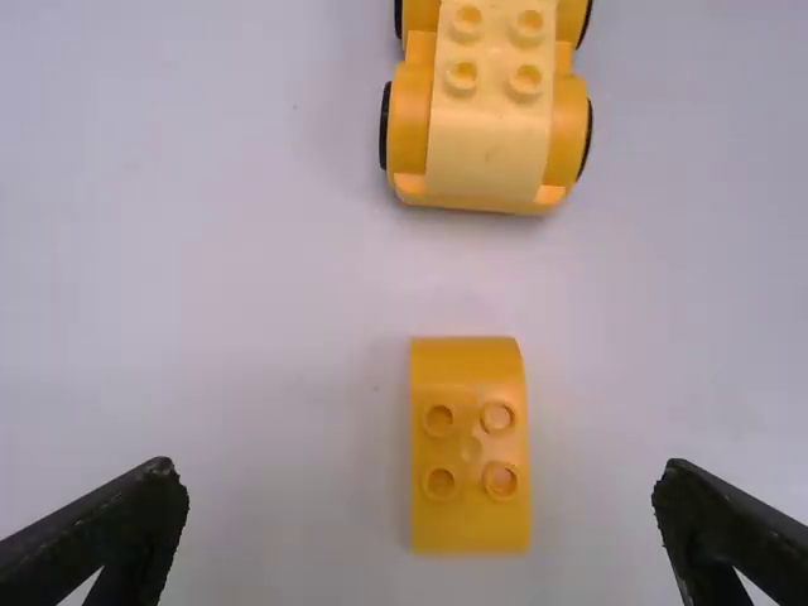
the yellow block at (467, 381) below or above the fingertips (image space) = above
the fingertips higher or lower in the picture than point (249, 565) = higher
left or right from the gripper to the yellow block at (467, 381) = right
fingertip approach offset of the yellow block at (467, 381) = 4.0 centimetres
